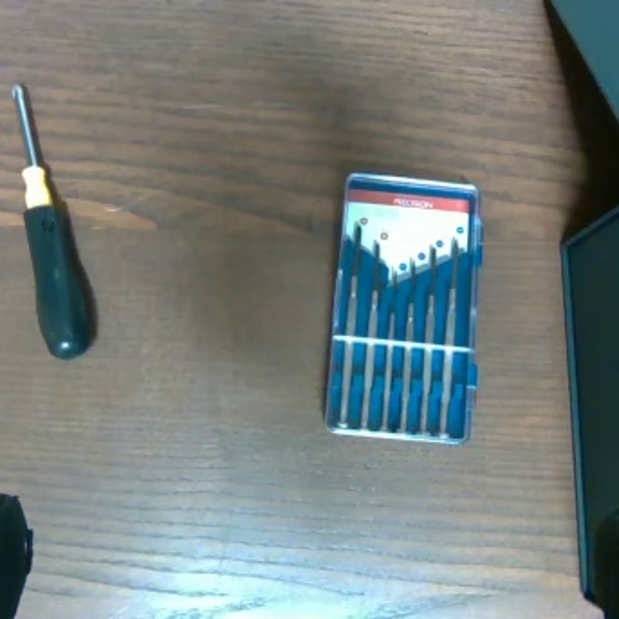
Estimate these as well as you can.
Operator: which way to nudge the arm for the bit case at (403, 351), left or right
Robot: right
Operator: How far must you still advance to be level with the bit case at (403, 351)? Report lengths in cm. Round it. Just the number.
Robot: 18
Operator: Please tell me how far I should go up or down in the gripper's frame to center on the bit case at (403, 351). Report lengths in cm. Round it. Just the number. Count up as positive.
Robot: -7
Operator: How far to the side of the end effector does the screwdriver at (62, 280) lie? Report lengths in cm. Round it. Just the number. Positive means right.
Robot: -12
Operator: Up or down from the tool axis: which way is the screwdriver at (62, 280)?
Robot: down
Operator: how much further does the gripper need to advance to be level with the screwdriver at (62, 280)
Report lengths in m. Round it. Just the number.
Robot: 0.19
